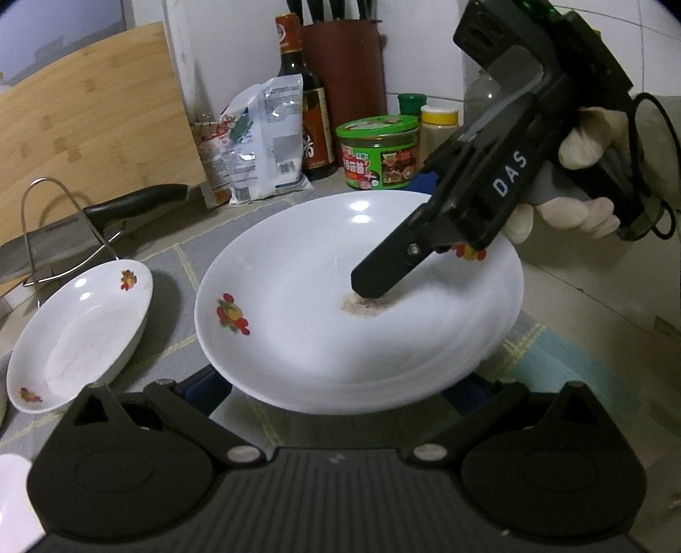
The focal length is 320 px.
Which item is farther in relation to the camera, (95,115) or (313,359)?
(95,115)

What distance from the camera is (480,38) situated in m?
0.127

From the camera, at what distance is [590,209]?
13.6cm

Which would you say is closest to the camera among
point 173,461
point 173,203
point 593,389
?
point 173,461

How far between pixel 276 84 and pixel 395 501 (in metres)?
0.404

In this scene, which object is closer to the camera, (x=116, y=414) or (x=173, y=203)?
(x=116, y=414)

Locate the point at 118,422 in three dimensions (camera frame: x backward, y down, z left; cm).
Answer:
(-6.1, 3.4, 5.5)

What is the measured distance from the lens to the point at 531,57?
0.101m

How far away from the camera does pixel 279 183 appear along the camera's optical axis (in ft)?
1.237

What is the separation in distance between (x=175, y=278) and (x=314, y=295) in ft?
0.566

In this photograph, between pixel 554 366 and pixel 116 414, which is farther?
pixel 554 366

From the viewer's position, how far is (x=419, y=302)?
0.173 meters

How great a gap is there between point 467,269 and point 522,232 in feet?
0.137

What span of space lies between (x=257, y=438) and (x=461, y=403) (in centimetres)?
10.8

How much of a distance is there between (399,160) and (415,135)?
0.038 m

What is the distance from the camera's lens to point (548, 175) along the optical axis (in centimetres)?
13.8

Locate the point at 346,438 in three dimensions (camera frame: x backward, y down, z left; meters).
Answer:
(-0.151, 0.079, -0.005)

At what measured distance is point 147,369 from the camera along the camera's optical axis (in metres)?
0.198

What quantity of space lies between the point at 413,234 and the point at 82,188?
1.201 ft

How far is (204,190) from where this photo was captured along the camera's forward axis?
15.00 inches

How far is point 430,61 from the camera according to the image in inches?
13.31

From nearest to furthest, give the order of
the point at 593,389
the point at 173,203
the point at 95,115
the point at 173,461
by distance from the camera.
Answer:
1. the point at 173,461
2. the point at 593,389
3. the point at 95,115
4. the point at 173,203

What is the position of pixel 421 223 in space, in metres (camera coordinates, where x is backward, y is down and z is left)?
(-0.123, -0.025, -0.034)
